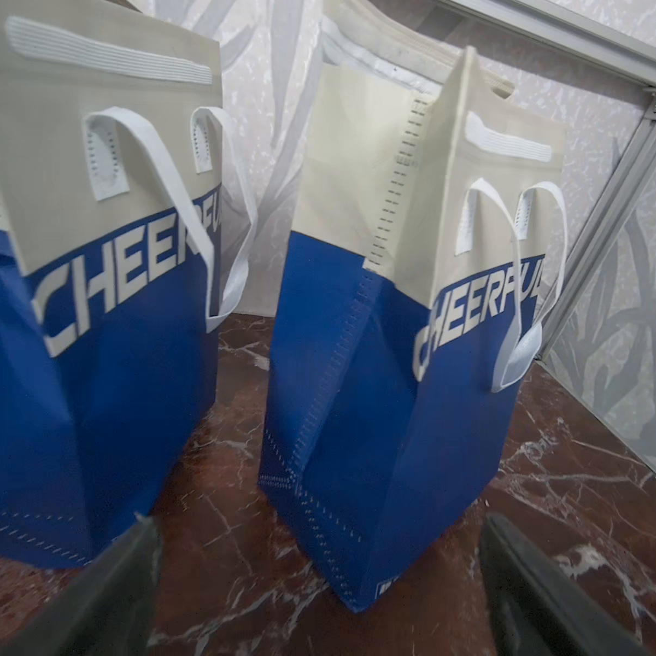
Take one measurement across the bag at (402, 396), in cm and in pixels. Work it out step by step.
Real span ≈ 27.2 cm
Edge pixels: (369, 605), (457, 58)
Span in pixels = √((457 − 369)² + (605 − 58)²) = 554 px
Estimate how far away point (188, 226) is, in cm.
19.5
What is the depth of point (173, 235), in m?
0.20
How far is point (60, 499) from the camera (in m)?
0.18
